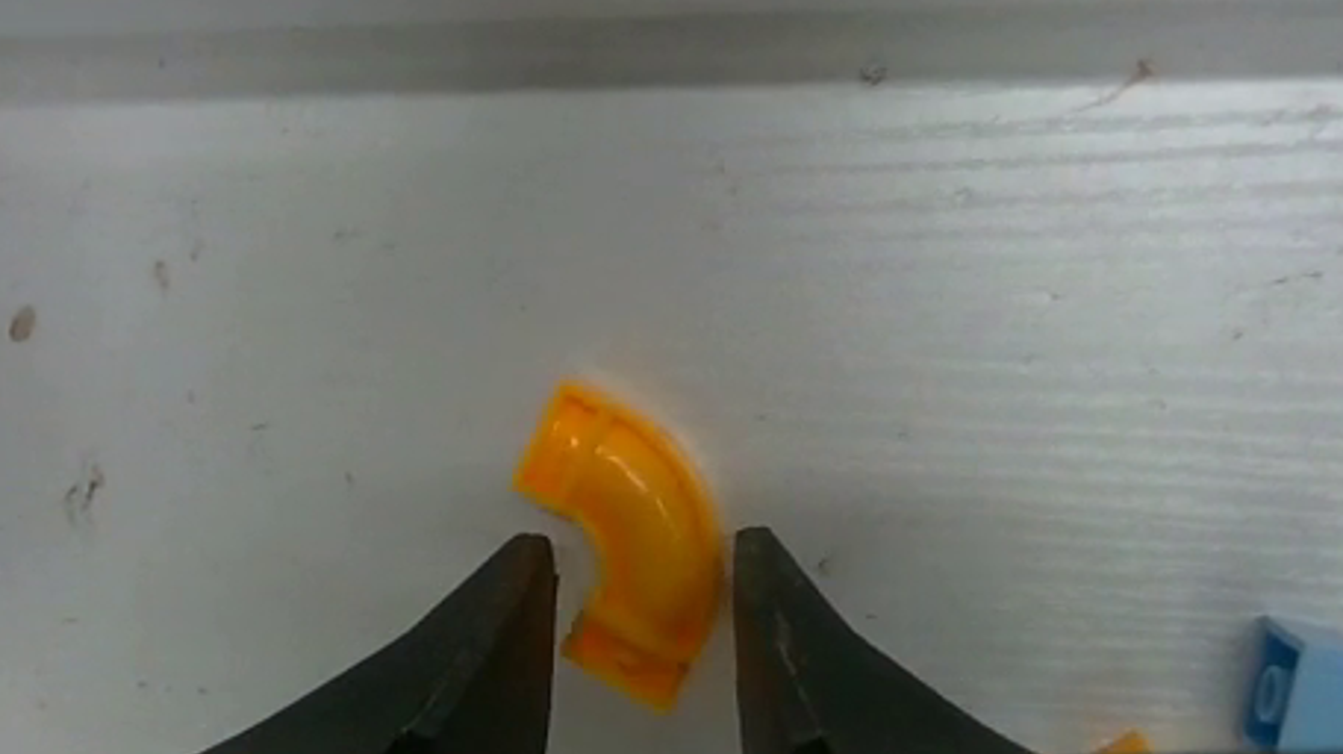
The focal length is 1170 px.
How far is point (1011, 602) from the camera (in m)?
0.147
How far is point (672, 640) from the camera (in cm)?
15.3
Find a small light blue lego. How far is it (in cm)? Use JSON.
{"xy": [1329, 693], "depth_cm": 12.7}
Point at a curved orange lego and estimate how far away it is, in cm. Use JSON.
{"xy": [602, 469], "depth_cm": 15.2}
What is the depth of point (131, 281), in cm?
16.9
